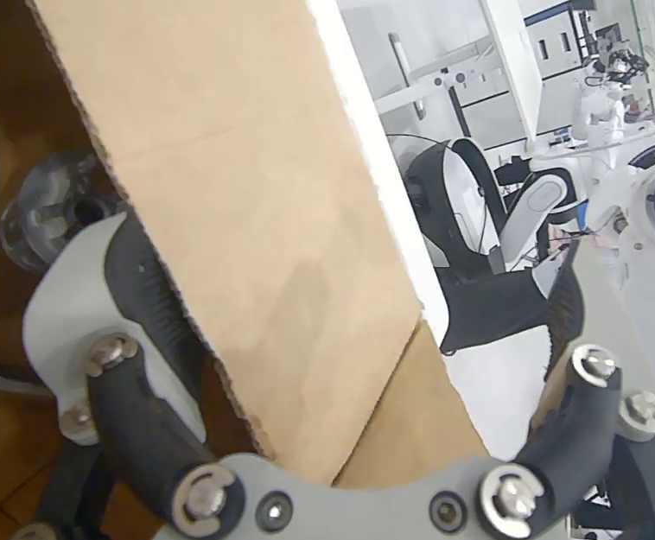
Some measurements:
1. Tell me the distance between the camera and pixel (377, 29). In centimeters, please.
about 197.7 cm
2. is pixel (444, 210) further away than 230 cm from cam
(Y/N)
N
3. Compute the norm of the vector from pixel (444, 210) to pixel (188, 197). In centimeters, please.
about 172.6 cm
4. What's the spatial distance between pixel (114, 365) and pixel (422, 292), in centimeters?
about 56.8 cm
5. Camera distance of pixel (8, 121), in centimeters?
about 21.2 cm
6. What depth does the camera see pixel (188, 197) at, in centimeters?
about 11.2 cm
7. Which of pixel (422, 292) and pixel (114, 365) is at the greater distance from the camera?
pixel (422, 292)
